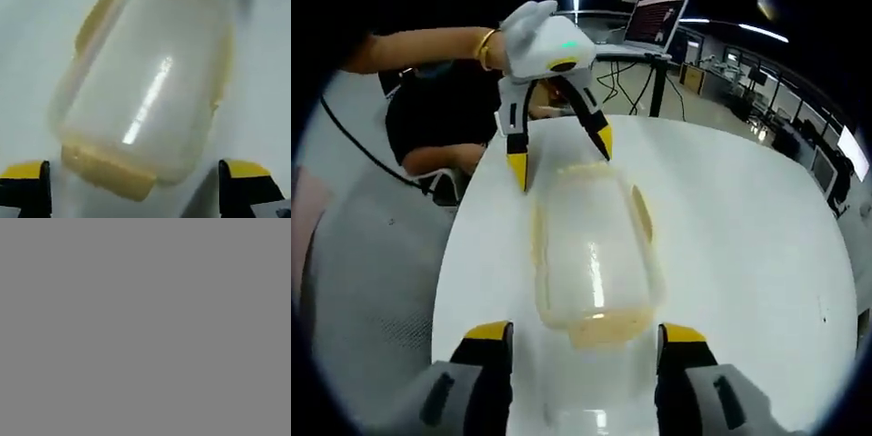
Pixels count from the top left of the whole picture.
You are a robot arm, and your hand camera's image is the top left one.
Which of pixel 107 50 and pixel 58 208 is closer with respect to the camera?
pixel 58 208

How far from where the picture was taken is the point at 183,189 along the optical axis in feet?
0.44

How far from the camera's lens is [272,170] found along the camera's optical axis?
0.14m

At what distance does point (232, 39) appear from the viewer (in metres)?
0.17

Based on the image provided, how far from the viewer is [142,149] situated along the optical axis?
138 mm

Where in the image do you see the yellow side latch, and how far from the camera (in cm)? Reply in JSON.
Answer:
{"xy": [94, 19], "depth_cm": 16.2}

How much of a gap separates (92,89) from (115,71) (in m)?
0.02

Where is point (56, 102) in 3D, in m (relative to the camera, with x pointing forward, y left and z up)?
(0.142, 0.068, 0.003)

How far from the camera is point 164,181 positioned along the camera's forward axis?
134 millimetres

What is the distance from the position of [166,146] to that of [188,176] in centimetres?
2.8

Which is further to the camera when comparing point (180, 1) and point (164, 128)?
point (180, 1)

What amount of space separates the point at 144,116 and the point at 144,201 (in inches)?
2.42

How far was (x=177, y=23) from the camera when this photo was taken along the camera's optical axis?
166mm

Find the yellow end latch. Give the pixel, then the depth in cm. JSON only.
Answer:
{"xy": [106, 170], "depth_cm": 13.3}

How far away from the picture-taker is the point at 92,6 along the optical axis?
166 mm

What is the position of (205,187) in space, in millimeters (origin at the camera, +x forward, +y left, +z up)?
(134, -43, -59)

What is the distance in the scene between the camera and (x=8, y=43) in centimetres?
15.1

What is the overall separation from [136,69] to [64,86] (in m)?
0.06
